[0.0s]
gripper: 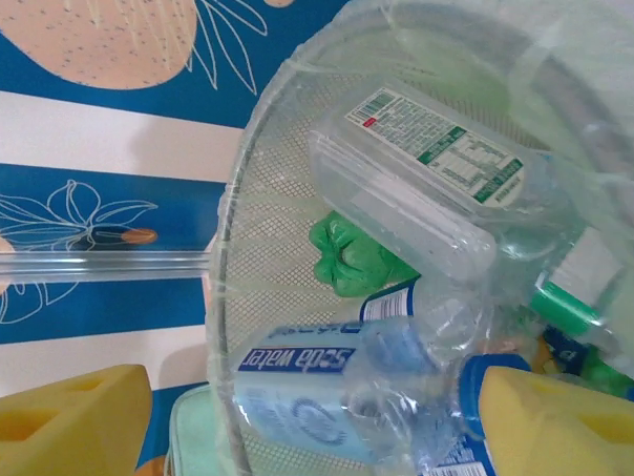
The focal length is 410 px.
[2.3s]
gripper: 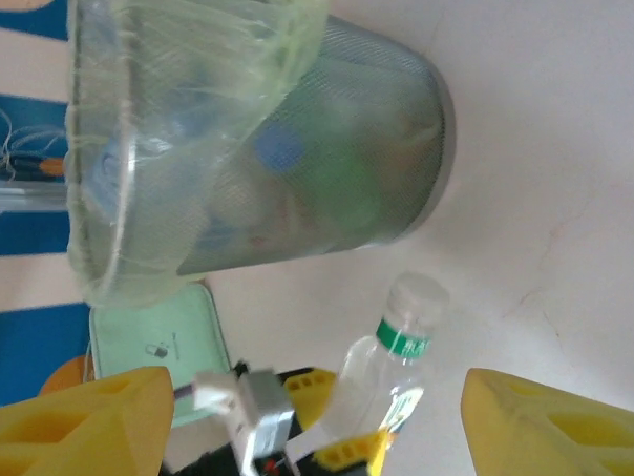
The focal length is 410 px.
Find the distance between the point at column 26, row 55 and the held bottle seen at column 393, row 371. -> roughly 25.4 in
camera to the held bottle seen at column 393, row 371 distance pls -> roughly 11.9 in
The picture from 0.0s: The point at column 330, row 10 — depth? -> roughly 15.8 in
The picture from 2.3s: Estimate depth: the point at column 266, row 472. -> roughly 11.0 in
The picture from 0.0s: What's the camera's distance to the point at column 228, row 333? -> roughly 11.5 in
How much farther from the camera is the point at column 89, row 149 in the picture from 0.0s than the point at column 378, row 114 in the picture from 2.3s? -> 7.4 in
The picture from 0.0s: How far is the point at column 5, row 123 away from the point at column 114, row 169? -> roughly 5.1 in
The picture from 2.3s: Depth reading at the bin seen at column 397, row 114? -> roughly 12.8 in
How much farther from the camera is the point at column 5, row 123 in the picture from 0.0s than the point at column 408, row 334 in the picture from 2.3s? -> 5.7 in
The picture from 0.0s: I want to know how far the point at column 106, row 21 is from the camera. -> roughly 14.2 in
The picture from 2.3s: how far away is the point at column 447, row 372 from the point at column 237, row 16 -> roughly 13.5 in
